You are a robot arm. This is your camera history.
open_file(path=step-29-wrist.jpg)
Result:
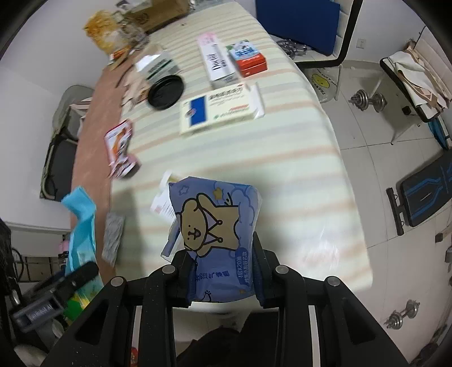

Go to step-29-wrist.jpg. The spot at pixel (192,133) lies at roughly 26.5 centimetres from the camera.
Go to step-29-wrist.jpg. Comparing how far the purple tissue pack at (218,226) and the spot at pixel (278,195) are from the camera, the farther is the spot at pixel (278,195).
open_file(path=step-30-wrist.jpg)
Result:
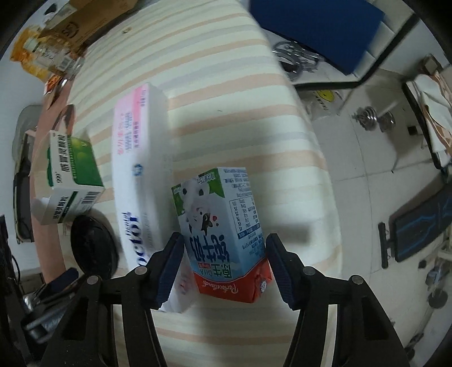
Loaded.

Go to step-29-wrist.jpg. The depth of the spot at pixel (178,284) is 7.2 centimetres.
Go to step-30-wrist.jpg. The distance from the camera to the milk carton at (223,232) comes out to 9.4 centimetres.
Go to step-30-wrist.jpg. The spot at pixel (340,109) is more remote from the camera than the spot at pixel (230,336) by 57.4 centimetres.
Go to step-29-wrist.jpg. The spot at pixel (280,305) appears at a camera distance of 6.5 centimetres.
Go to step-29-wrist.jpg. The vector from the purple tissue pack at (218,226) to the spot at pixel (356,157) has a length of 112.6 centimetres.
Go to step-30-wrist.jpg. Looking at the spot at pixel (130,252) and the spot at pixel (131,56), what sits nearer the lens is the spot at pixel (130,252).
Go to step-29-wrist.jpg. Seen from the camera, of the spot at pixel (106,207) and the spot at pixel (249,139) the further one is the spot at pixel (106,207).
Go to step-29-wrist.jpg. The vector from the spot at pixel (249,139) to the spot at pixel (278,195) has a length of 8.6 centimetres.
